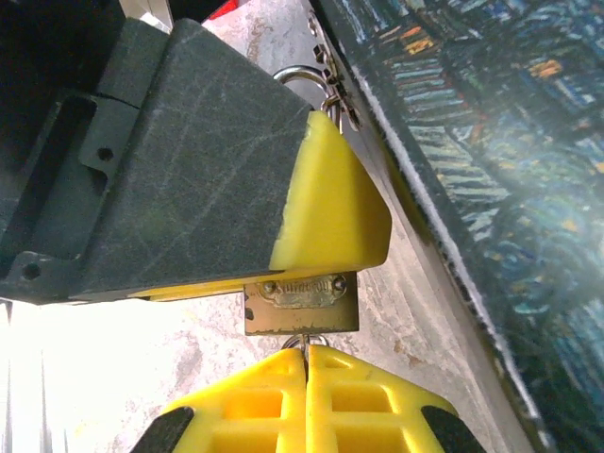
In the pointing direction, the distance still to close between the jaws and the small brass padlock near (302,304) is 0.7 centimetres.
